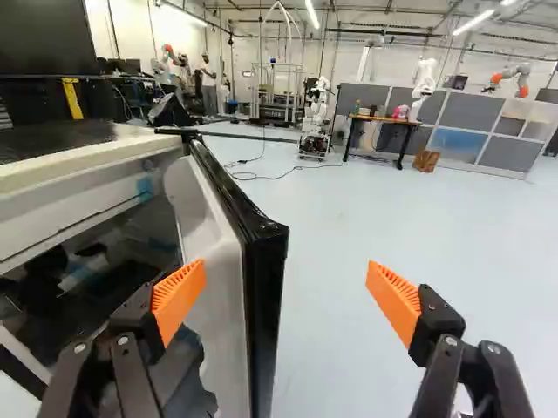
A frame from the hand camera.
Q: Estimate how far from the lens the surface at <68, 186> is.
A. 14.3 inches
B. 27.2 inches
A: A
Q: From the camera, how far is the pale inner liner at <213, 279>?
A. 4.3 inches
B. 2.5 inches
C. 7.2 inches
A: C
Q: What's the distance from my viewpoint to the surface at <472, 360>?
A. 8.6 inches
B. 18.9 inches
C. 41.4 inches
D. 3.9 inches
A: D
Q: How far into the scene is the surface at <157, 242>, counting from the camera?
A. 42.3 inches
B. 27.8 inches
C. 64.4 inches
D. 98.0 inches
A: B
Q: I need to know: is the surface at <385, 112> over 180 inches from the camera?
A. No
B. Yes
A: A
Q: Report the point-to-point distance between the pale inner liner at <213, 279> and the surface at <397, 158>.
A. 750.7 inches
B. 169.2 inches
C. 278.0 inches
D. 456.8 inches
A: B
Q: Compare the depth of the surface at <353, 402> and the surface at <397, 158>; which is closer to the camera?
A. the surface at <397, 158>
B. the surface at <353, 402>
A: B
